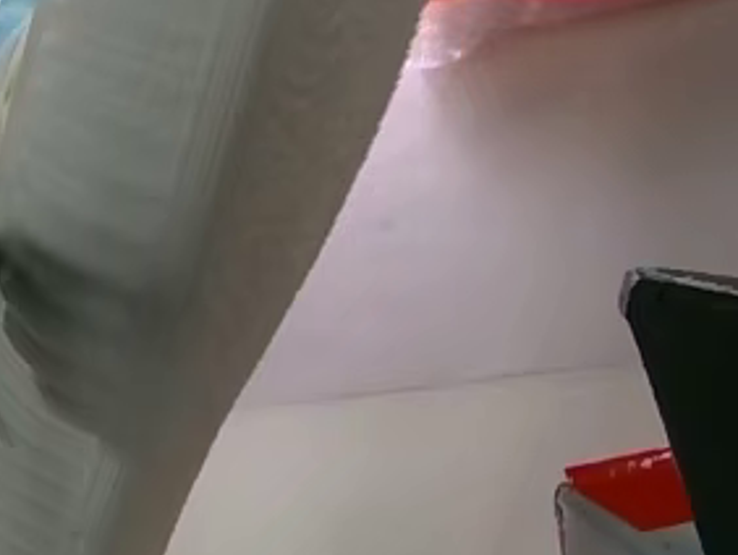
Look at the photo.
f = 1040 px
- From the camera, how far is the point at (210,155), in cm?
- 8.8 cm
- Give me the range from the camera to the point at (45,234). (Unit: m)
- 0.096 m
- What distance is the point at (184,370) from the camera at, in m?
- 0.101 m
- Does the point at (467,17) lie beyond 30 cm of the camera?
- Yes
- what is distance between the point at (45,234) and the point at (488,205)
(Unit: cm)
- 28.2 cm
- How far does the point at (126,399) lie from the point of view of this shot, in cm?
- 10.1 cm
